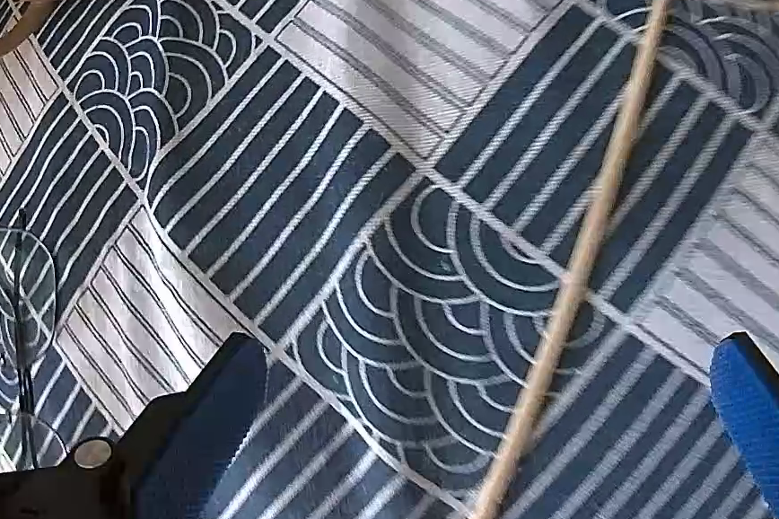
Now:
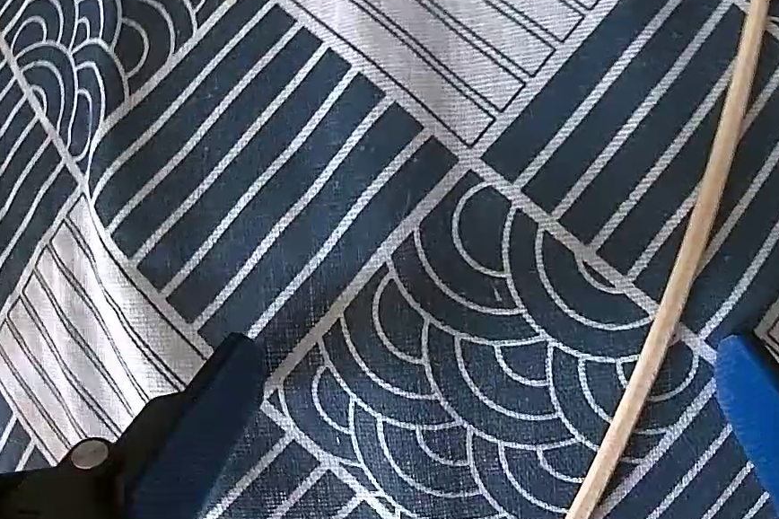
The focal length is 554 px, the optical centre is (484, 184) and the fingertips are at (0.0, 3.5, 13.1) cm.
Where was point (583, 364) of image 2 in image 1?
[510, 317]
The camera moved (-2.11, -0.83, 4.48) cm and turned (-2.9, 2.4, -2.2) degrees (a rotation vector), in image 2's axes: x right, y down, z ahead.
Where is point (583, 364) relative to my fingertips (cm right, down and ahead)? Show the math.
Same point in image 1: (510, 317)
Lens distortion: small
Without the rotation = (510, 317) rotated by (2.9, -2.4, 2.2) degrees = (482, 288)
Disparity in x = 482 - 583 = -101 px
Pixels from centre = 482 - 484 = -2 px
Depth = (focal length * move right - pixels from centre * move ahead) / disparity = (554 * (-2.11) - (-2) * 4.48) / (-101) = (-1168.94 - (-8.96)) / (-101) = -1159.98 / (-101) = 11.5 cm
Right of the camera: about 2.1 cm
Down from the camera: about 3.9 cm
Offset = (right, down, depth) - fingertips = (2.1, 3.9, 11.5) - (0.0, 3.5, 13.1) = (2.1, 0.4, -1.6) cm
Between the fingers? maybe
